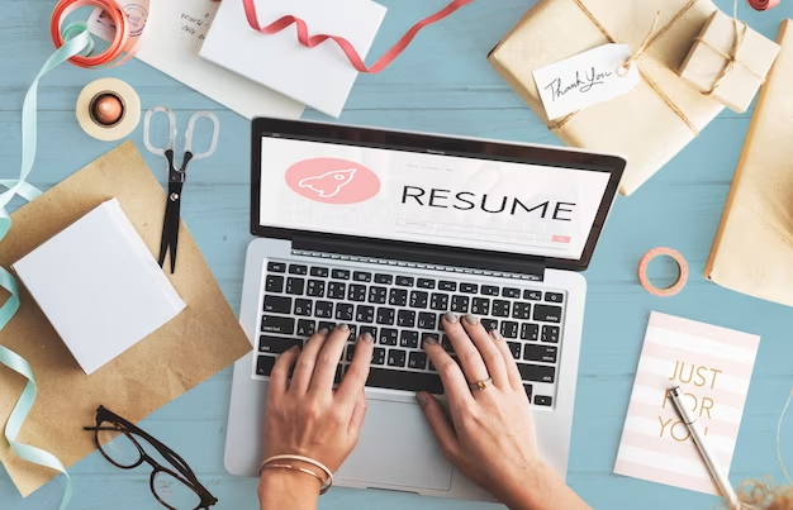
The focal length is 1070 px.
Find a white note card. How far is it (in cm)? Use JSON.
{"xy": [99, 286], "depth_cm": 95.2}
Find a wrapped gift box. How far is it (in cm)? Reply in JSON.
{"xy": [718, 63], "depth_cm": 95.7}
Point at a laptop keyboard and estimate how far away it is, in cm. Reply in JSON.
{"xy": [408, 320], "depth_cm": 97.6}
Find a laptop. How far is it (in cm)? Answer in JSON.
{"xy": [412, 275], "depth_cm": 97.4}
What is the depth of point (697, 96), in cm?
98.0
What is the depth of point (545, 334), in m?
0.98
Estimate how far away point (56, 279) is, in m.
0.95
